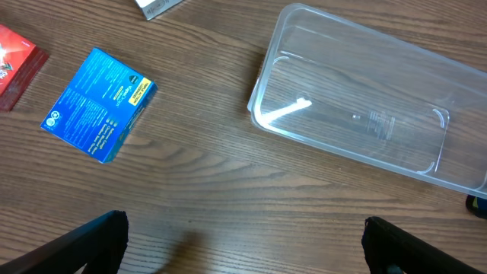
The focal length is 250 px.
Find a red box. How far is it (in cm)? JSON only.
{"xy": [23, 57], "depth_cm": 27.5}
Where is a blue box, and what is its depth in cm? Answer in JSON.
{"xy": [103, 100], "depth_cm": 28.5}
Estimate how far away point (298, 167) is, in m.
0.342
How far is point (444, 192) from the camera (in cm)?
37.2
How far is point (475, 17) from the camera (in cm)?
38.5
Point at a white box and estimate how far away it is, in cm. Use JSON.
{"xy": [151, 11], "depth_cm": 30.7}
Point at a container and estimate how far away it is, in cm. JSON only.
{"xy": [361, 95], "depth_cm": 35.7}
